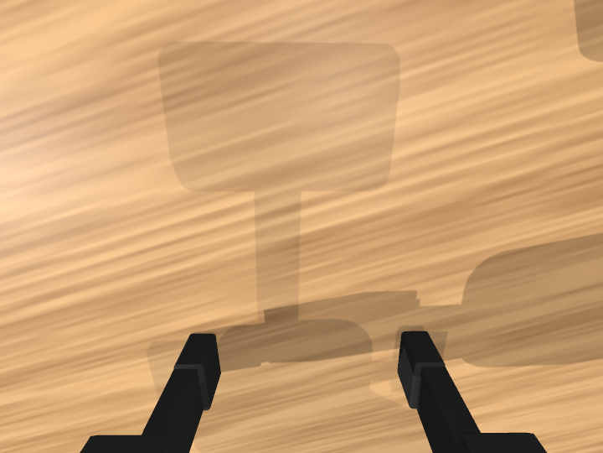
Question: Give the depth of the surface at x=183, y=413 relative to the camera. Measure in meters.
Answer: 0.095 m

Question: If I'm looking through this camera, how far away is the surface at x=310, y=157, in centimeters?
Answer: 9.8 cm

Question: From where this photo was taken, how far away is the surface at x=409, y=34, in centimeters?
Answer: 8.6 cm

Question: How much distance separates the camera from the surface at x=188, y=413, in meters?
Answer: 0.098 m

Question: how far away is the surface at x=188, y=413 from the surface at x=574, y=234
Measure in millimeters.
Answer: 142 mm

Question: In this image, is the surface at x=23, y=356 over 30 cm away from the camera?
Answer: no

